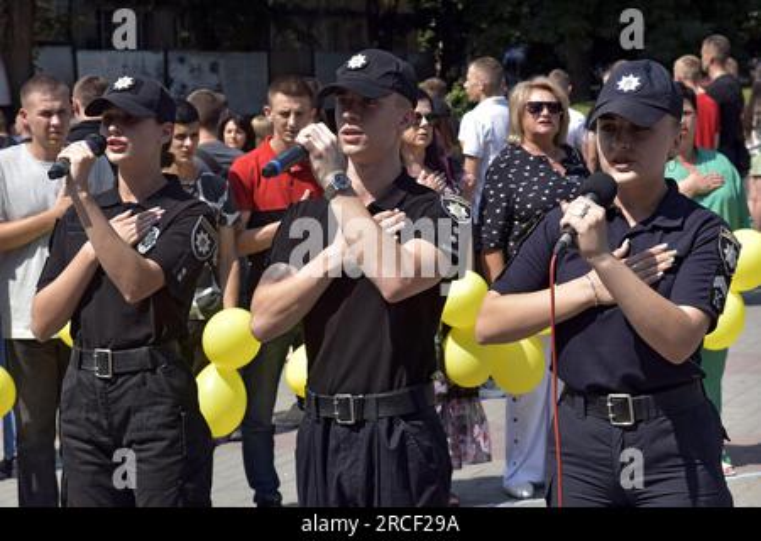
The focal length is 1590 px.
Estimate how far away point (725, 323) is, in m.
7.141
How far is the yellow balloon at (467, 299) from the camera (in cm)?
669.9
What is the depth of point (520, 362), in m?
6.809
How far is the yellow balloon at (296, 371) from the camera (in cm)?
616.4
